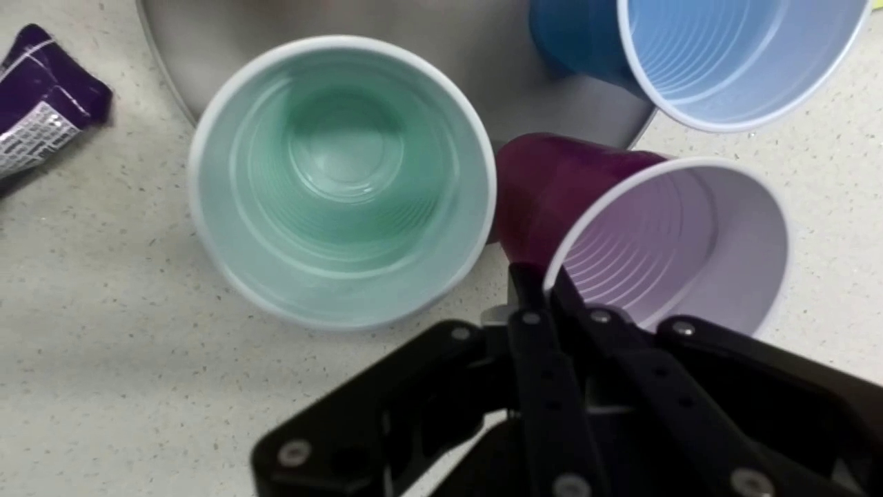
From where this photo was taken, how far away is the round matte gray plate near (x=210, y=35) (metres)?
0.236 m

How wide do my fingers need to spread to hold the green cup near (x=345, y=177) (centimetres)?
9.0 cm

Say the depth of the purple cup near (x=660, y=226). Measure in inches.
8.2 in

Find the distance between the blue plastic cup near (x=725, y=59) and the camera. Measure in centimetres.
20.2 cm

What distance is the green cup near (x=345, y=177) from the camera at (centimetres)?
26.8 cm

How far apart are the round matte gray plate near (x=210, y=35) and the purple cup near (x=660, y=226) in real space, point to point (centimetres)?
22.1 cm

